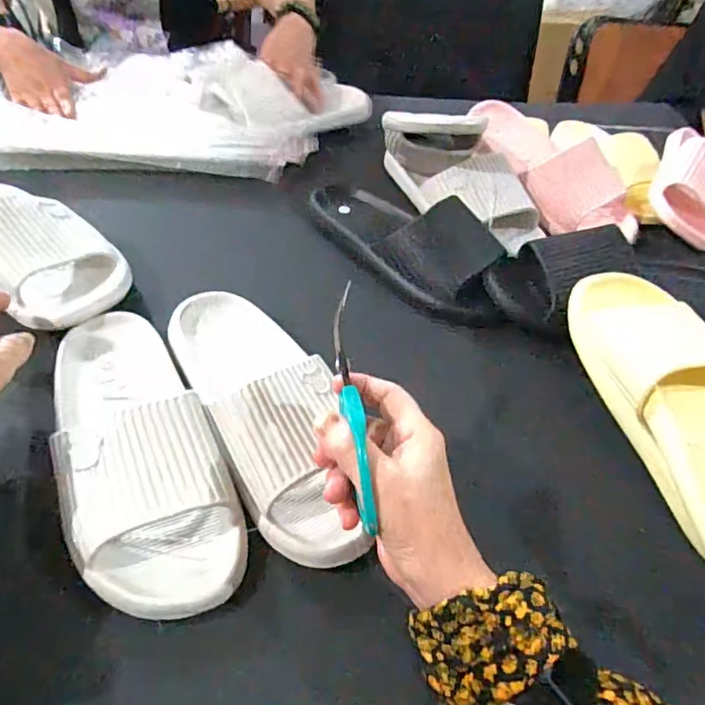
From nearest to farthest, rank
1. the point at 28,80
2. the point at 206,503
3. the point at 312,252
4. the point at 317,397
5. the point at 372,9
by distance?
the point at 206,503
the point at 317,397
the point at 312,252
the point at 28,80
the point at 372,9

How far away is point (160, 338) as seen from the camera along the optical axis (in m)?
0.472

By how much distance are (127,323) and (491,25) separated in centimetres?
113.8

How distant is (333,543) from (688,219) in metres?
0.592

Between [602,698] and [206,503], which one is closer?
[602,698]

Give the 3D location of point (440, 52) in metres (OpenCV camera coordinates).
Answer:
(0.206, -0.699, 1.272)

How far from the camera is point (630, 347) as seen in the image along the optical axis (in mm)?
420

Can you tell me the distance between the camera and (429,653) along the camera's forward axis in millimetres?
291

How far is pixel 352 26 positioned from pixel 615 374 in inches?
46.13

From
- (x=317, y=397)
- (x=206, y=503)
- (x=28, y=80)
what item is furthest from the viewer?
(x=28, y=80)

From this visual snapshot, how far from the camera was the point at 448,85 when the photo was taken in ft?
4.246

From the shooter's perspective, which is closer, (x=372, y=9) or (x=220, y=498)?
(x=220, y=498)

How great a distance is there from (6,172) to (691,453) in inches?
30.92

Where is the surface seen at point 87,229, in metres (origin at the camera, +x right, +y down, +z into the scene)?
(-0.253, -0.118, 0.521)

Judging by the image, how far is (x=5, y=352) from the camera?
1.172 feet

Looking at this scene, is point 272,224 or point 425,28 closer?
point 272,224

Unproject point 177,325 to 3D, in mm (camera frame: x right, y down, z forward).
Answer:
(-151, -23, 472)

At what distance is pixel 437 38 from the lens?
4.122ft

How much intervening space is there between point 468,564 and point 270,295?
35.2 centimetres

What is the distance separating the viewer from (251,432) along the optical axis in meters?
0.366

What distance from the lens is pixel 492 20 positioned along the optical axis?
1.205m

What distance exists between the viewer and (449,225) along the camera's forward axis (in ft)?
1.805

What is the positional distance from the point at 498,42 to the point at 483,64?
0.052m
